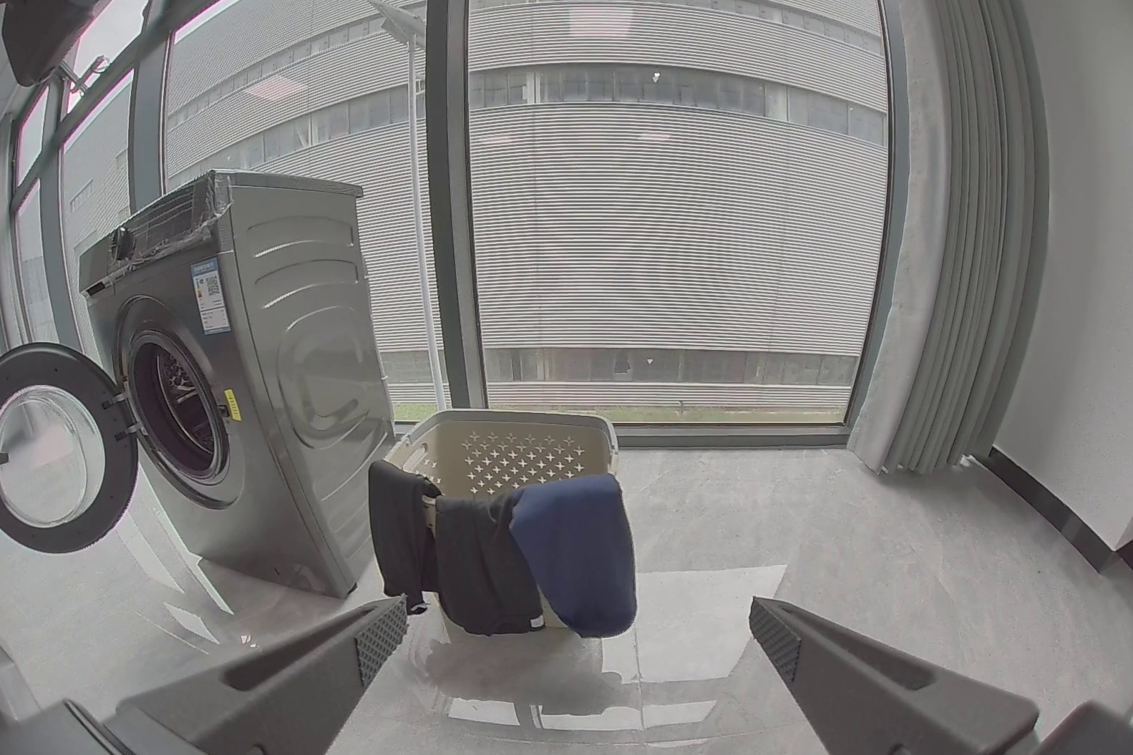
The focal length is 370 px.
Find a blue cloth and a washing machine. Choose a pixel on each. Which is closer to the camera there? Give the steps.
Blue cloth: at (570, 527), depth ≈ 49.0 cm
Washing machine: at (230, 306), depth ≈ 41.6 cm
Depths: 41.6 < 49.0
Closer: washing machine
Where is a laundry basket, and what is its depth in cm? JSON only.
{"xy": [479, 455], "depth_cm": 79.3}
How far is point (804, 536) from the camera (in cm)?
86.2
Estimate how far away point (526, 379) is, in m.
1.31
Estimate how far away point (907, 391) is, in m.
0.93
